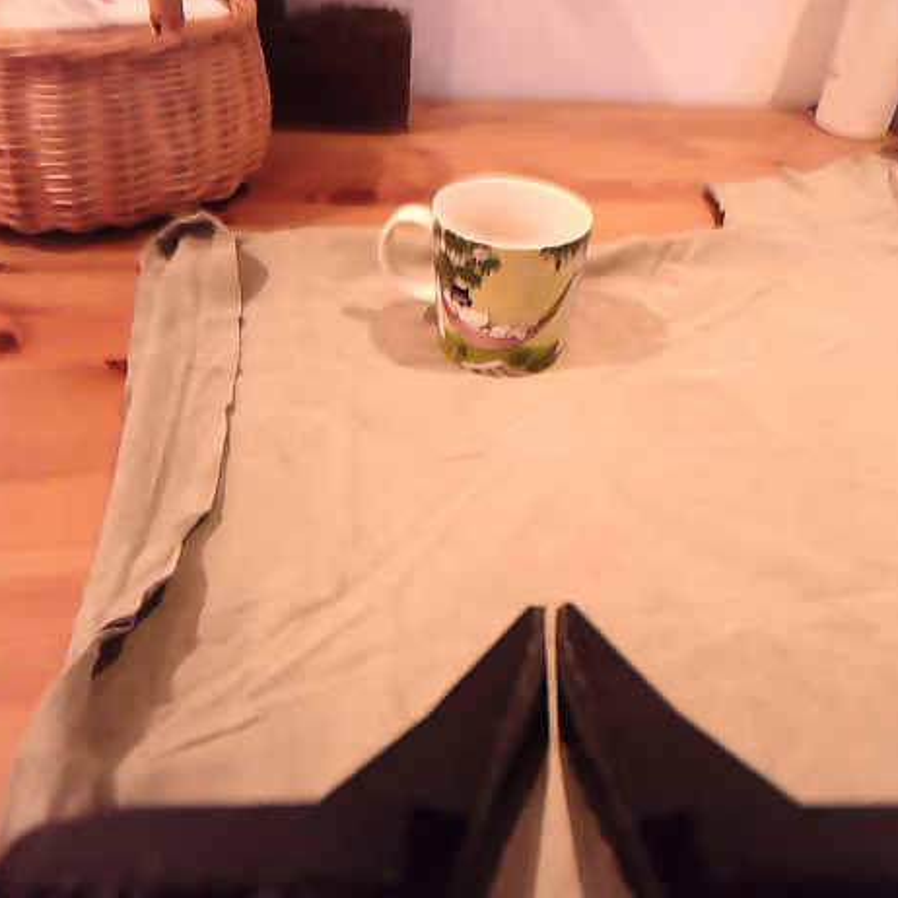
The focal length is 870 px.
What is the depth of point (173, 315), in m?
0.47
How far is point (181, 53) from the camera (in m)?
0.51
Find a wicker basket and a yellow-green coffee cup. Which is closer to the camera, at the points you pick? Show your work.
Wicker basket: at (125, 125), depth: about 50.0 cm
Yellow-green coffee cup: at (518, 306), depth: about 43.9 cm
Depths: 43.9 < 50.0
Closer to the camera: yellow-green coffee cup
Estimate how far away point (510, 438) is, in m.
0.42
